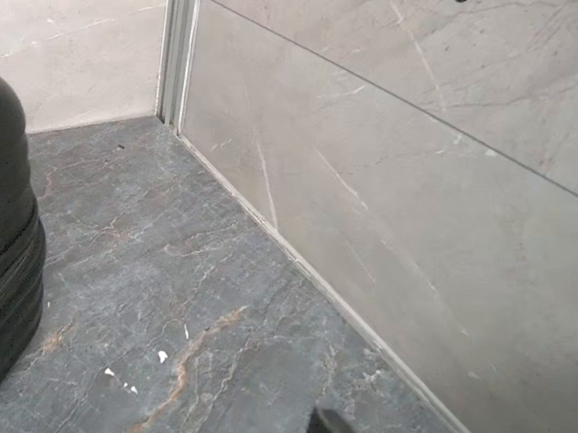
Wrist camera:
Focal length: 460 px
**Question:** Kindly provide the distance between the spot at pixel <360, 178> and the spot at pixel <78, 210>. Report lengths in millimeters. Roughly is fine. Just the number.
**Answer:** 307

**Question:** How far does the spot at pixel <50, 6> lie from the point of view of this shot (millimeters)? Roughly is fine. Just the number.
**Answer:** 529

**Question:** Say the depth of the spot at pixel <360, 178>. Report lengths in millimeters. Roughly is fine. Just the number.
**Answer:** 505

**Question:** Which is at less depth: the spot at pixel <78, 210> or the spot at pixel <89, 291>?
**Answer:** spot at pixel <89, 291>

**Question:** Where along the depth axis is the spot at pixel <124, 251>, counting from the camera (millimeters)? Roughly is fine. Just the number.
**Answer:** 462

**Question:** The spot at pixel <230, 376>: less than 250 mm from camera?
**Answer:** Nope

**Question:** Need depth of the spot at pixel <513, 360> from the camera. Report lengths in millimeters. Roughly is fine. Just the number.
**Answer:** 437

